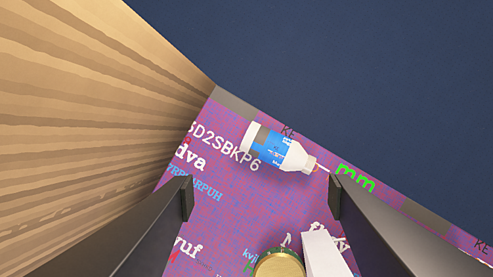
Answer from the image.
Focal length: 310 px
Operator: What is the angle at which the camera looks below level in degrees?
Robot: 85
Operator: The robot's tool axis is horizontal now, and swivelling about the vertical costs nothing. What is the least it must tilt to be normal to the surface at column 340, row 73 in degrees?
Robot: 90
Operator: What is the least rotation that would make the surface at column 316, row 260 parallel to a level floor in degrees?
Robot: 90
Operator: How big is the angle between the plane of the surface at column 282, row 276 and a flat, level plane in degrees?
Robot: 0
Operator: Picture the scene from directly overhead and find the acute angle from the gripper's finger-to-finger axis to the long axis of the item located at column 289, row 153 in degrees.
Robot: 26
